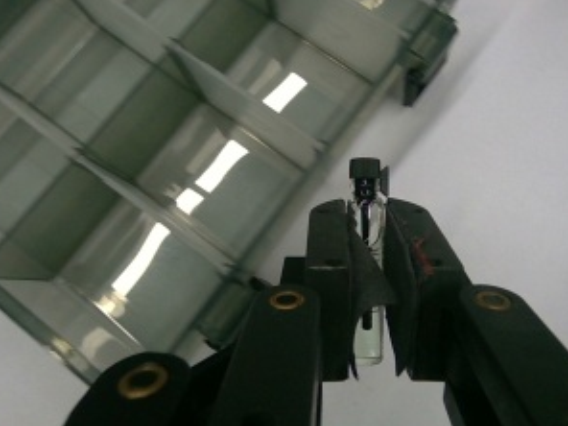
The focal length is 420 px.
Q: how far the spot at (194, 292) from the black cap @ (365, 171)
(in m) A rough figure will do. Just the number.
A: 0.09
Q: how far the spot at (48, 54) from the spot at (501, 307)
(in m) A rough figure will do. Just the number.
A: 0.21
Q: how far the spot at (407, 125) from the spot at (334, 22)
(in m) A rough figure will do. Just the number.
A: 0.05
Q: how far the spot at (29, 227) from the spot at (146, 48)
(in m) A rough figure will do. Just the number.
A: 0.08
Q: I want to know how far the spot at (29, 227) is from the camera. (in m) A rough figure will do. Just the number.
A: 0.14
Q: what is distance of the black cap @ (365, 171) to the camera
(in m) A rough figure will do. Just the number.
A: 0.12
Q: In this image, which is closer: the spot at (194, 292) or the spot at (48, 54)?
A: spot at (194, 292)
Q: depth check: the spot at (501, 307) vs the spot at (146, 48), which is farther
A: spot at (146, 48)
